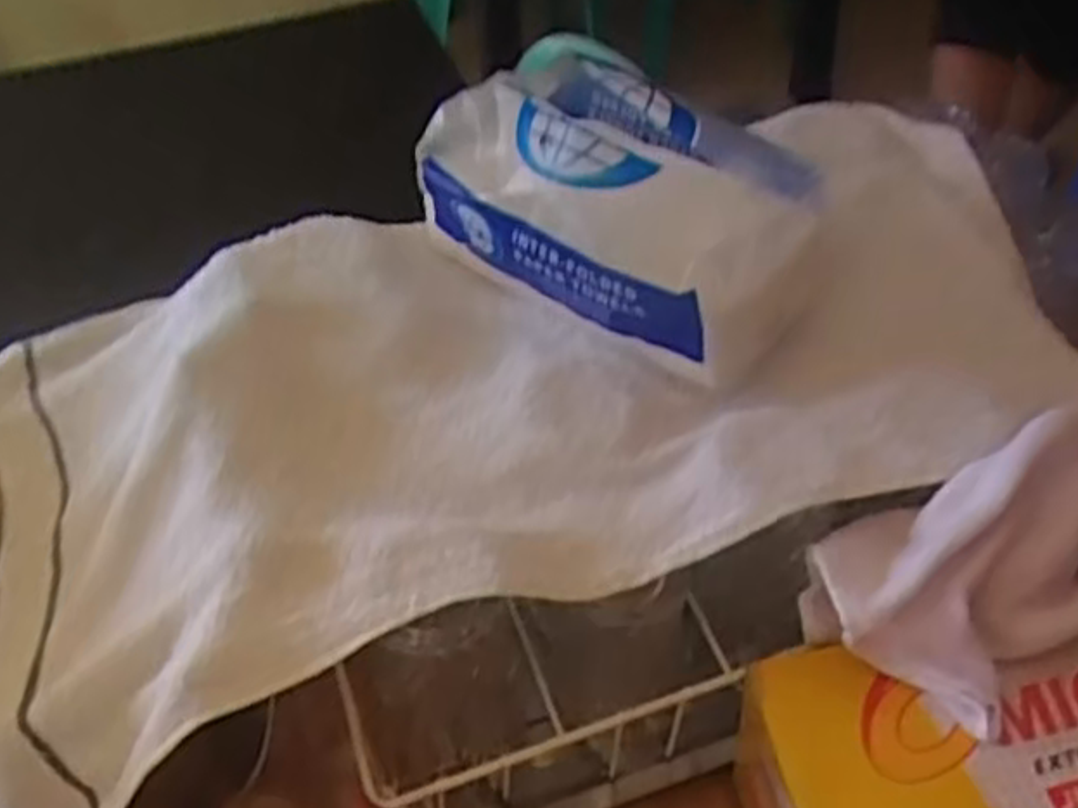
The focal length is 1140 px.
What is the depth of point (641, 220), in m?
0.54
